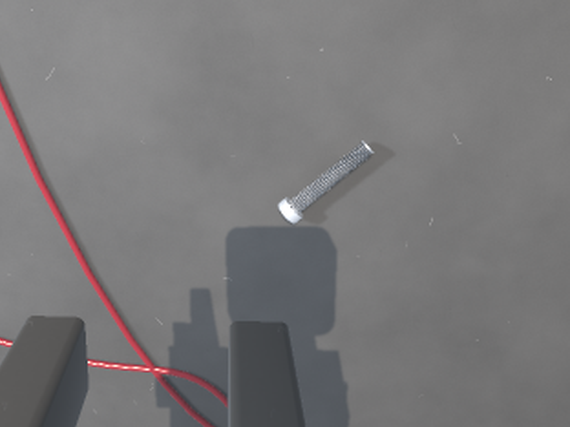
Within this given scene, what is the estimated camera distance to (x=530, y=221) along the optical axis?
0.919ft

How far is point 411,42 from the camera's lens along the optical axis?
0.23m

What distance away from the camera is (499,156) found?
262 millimetres

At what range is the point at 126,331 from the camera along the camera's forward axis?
288 mm

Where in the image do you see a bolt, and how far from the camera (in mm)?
[322,183], 251 mm

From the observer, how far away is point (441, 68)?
239 millimetres

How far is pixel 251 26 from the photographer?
221 mm

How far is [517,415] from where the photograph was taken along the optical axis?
339mm

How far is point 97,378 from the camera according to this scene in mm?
305
